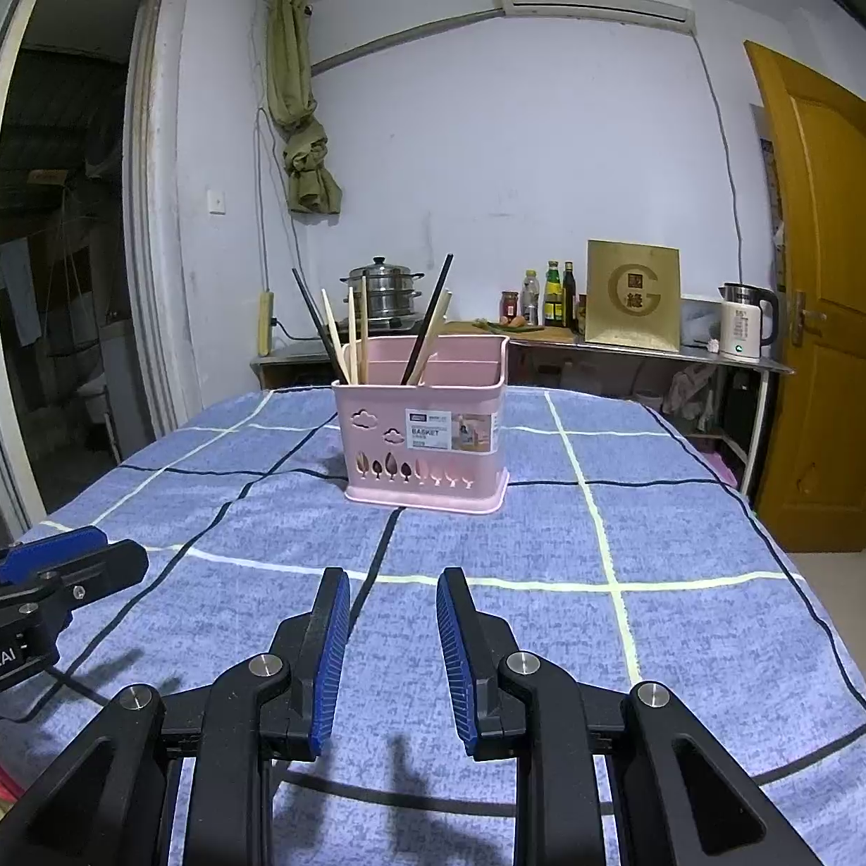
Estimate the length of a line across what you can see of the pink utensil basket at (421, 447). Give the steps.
Real size ≈ 14.0 cm
Opposite edges: (339, 425), (499, 424)
Apparent size = √((499 − 339)² + (425 − 424)²) = 160 px
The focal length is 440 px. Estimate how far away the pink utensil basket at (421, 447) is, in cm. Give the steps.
Distance = focal length × real size ÷ apparent size = 440 × 14.0 ÷ 160 = 38.5 cm
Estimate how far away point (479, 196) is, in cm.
142.7
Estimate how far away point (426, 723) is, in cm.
18.5
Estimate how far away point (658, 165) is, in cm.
110.6
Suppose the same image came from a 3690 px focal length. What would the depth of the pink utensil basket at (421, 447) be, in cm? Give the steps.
Distance = focal length × real size ÷ apparent size = 3690 × 14.0 ÷ 160 = 322.9 cm
